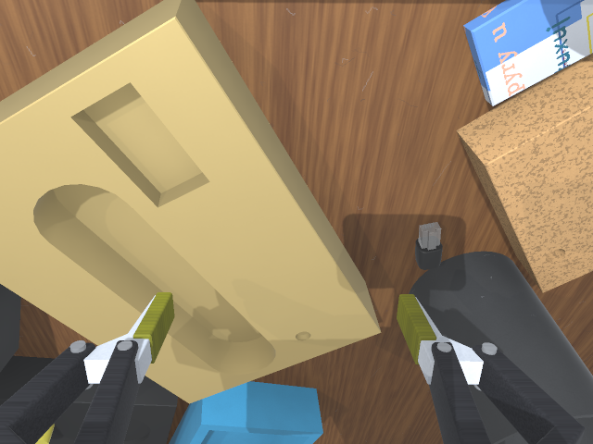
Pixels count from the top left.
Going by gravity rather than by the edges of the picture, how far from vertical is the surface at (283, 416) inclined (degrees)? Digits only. 0
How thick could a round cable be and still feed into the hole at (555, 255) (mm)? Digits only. 11
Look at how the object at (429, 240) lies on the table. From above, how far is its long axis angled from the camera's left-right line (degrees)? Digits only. 81
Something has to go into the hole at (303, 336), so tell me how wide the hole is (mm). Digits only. 9
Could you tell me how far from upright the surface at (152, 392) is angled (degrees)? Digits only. 0
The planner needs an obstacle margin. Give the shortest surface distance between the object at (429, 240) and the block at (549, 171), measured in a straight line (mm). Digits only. 33
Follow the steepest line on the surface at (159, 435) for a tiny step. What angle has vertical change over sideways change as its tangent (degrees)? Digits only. 0
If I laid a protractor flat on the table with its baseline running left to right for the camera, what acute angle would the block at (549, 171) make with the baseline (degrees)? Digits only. 56
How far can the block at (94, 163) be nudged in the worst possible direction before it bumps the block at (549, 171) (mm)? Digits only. 85
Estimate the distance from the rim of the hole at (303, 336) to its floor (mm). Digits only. 4
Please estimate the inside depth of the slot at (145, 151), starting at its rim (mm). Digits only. 10
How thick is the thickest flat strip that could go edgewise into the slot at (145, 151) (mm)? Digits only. 27
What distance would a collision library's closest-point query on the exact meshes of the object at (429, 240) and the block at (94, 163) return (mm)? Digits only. 38
